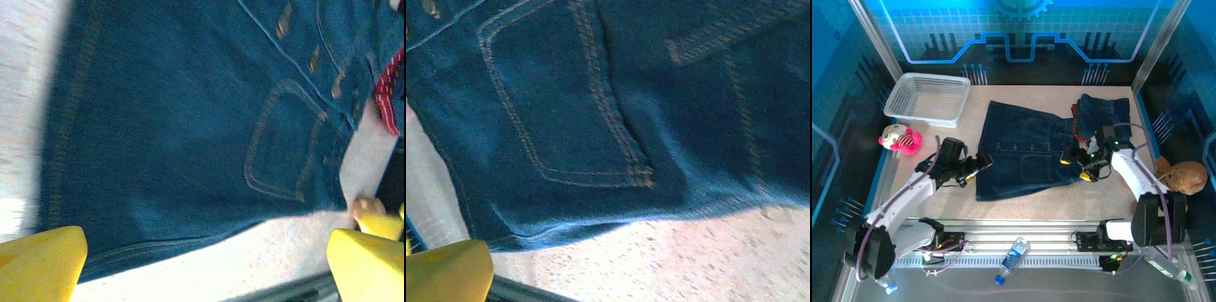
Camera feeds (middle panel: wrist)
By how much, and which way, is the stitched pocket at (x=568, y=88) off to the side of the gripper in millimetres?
53 to the left
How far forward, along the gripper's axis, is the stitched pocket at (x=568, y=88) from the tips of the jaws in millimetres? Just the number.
131
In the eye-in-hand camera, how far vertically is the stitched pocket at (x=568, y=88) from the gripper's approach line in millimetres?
5 up
